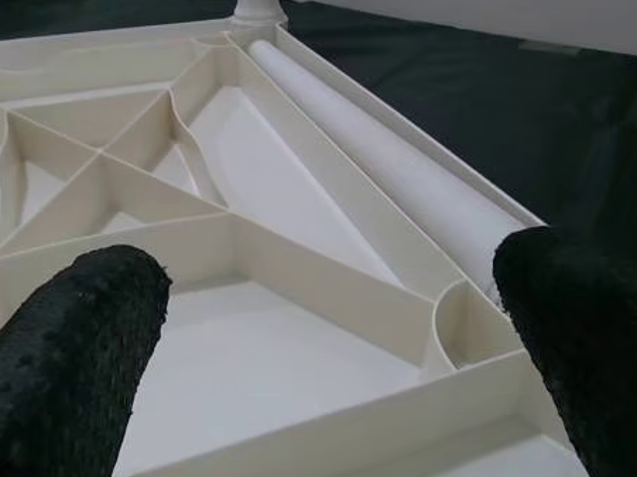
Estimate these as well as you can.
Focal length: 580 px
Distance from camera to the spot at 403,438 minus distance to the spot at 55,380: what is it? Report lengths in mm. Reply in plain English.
The distance from the camera to the spot at 403,438 minus the distance to the spot at 55,380 comes out to 141 mm.
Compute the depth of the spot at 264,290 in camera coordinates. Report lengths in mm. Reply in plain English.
The z-distance from the camera to the spot at 264,290 is 286 mm.
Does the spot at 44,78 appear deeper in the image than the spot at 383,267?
yes
